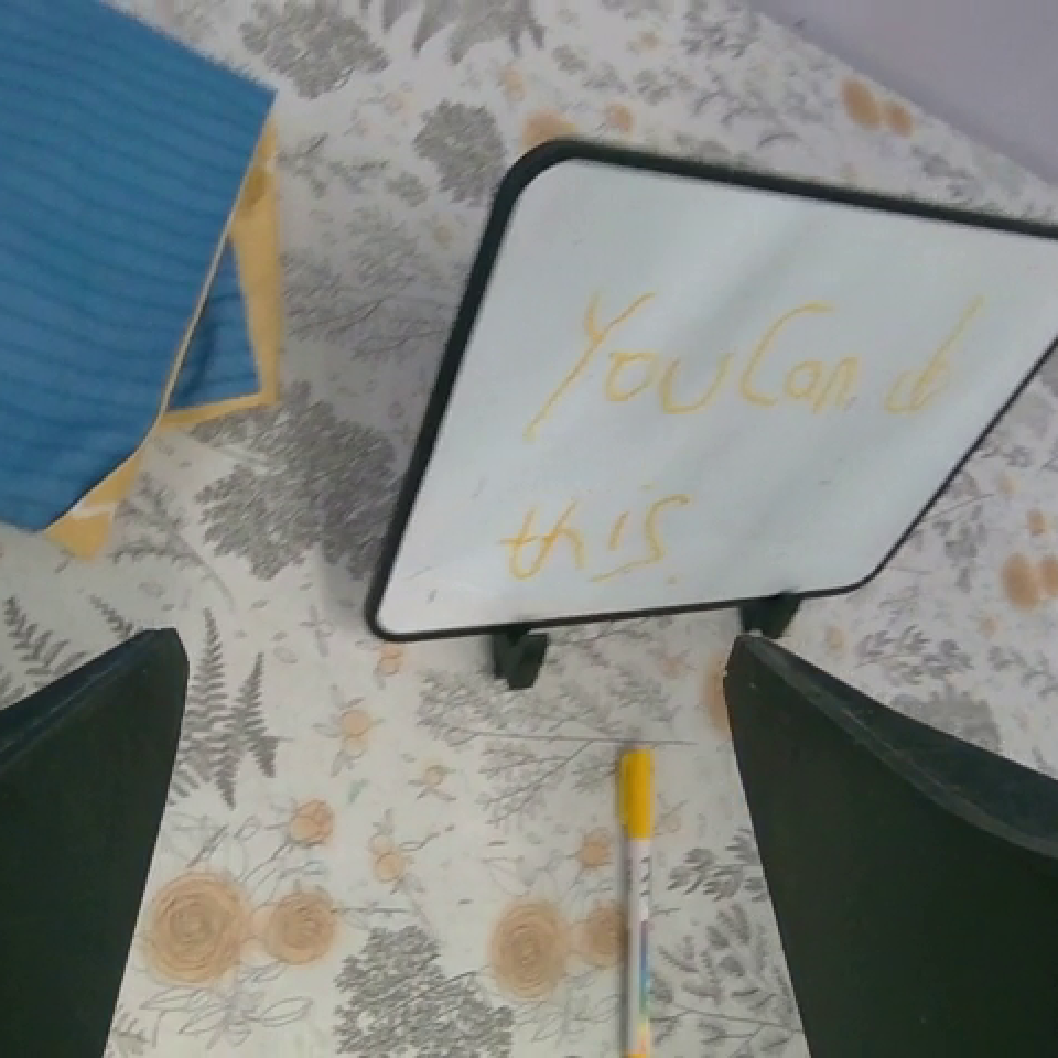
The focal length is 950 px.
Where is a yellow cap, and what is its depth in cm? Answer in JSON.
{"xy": [635, 765], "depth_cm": 45.2}
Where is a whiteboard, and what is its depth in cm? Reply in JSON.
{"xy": [746, 351], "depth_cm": 34.6}
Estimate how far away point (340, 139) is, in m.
0.456
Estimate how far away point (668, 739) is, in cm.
47.4
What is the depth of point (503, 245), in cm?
27.6
